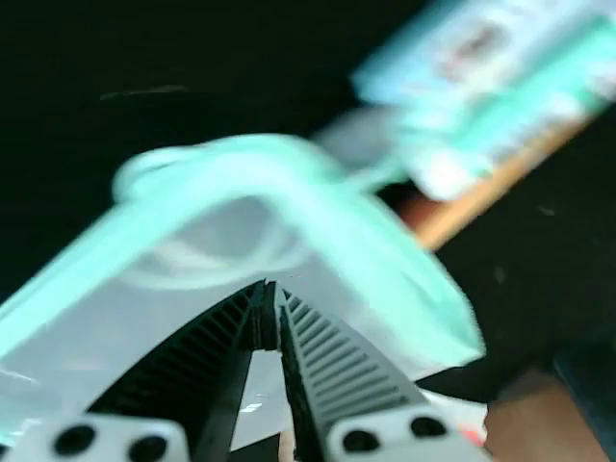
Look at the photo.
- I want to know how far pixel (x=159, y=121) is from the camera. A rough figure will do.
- 0.14 m.
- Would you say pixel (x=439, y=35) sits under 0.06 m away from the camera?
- No.
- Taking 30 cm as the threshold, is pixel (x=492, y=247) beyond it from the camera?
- No.
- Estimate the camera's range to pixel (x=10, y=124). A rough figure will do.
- Depth: 0.14 m.
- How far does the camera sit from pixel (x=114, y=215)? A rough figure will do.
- Close to 0.16 m.
